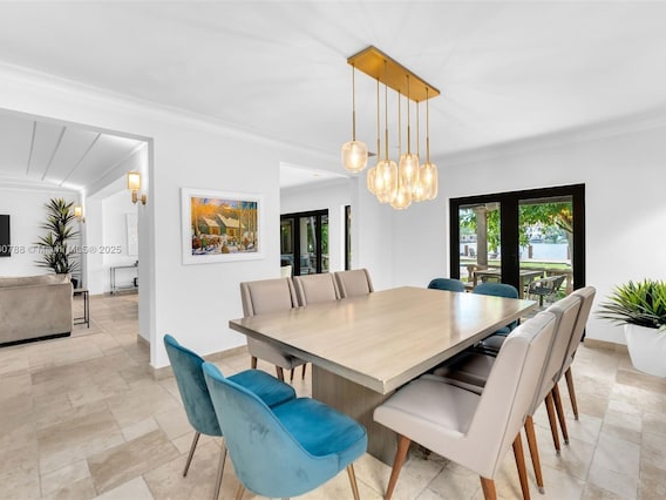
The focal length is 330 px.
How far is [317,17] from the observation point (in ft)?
6.02

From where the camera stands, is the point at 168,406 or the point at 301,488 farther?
the point at 168,406

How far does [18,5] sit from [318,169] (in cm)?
314

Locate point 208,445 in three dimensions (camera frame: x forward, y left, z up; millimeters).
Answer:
(2108, 773, -1216)

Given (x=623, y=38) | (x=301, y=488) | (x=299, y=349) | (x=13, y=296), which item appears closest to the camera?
(x=301, y=488)

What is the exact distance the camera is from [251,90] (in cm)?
277

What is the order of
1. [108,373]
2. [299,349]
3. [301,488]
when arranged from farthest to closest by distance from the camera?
[108,373]
[299,349]
[301,488]

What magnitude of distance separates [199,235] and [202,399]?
226 centimetres

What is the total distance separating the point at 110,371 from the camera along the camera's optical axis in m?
3.35

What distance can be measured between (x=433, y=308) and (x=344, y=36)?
74.4 inches

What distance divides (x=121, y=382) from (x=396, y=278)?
4.05 m

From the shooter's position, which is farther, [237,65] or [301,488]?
[237,65]

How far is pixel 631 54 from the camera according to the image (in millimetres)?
2149

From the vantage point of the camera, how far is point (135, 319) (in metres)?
5.43

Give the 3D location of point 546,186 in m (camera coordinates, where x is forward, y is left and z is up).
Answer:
(4.10, -2.71, 0.81)

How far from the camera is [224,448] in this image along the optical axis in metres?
1.58

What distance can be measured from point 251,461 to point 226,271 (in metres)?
2.69

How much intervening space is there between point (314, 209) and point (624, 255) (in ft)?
18.2

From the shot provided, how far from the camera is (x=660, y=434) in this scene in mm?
2068

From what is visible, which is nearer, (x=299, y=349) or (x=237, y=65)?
(x=299, y=349)

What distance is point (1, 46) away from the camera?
218cm

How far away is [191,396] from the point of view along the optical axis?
152 cm

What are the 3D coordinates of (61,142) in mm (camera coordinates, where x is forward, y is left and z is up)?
(4245, 3336, 1323)
